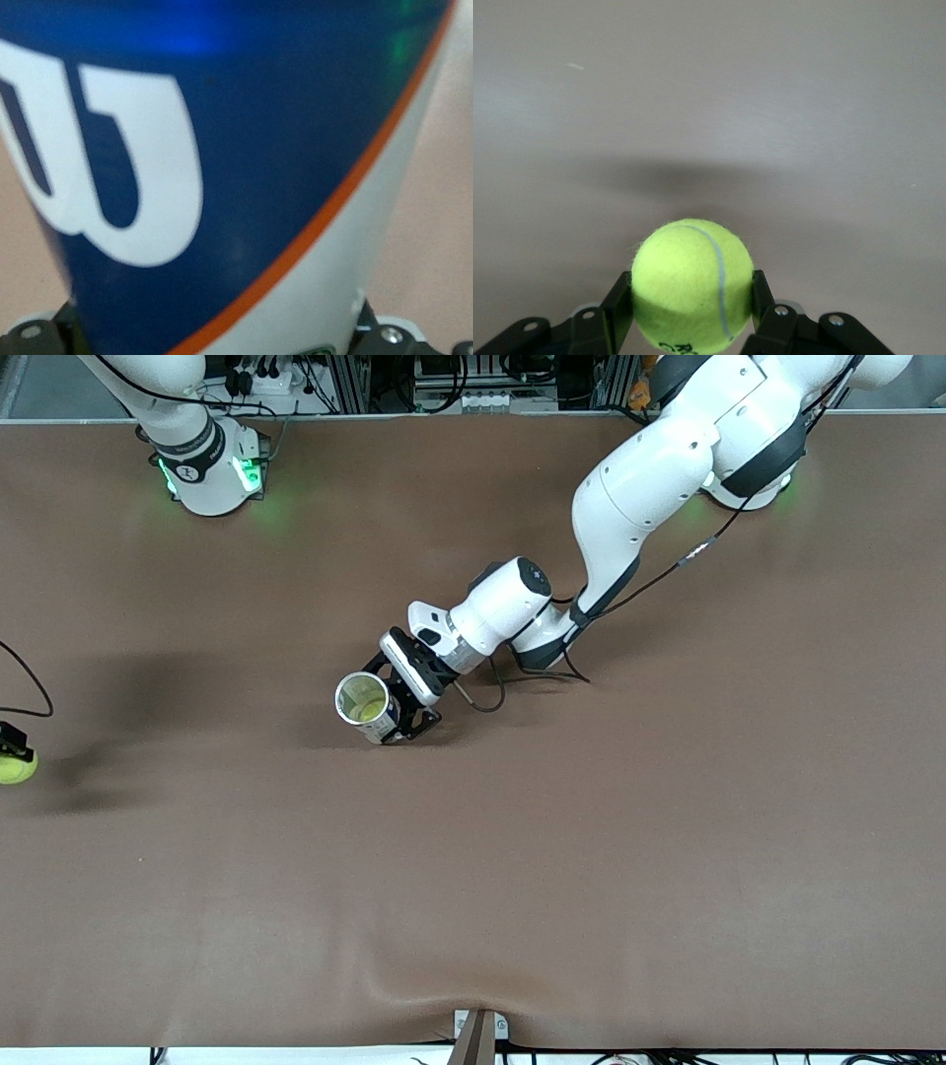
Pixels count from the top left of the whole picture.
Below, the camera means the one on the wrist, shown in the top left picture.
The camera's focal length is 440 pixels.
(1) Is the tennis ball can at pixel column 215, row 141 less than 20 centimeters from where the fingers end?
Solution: yes
